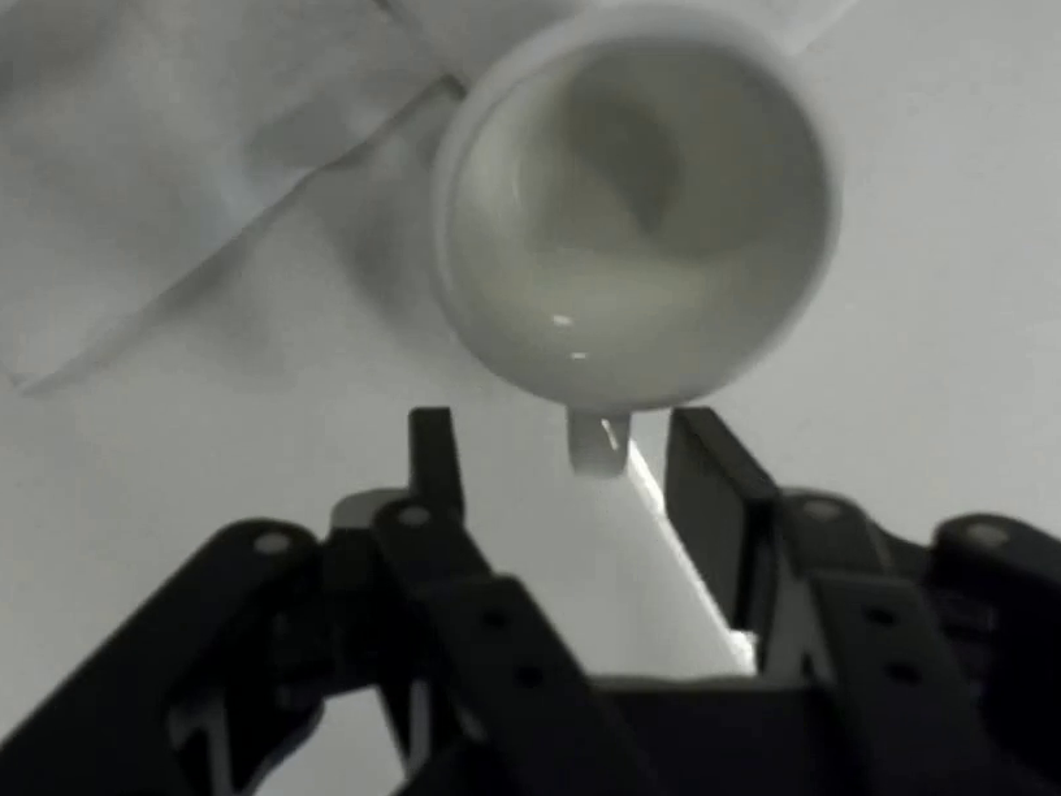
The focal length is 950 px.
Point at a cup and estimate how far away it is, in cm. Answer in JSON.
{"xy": [639, 190], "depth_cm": 19.2}
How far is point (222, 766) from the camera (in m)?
0.100
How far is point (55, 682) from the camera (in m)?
0.250
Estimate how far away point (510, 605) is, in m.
0.099
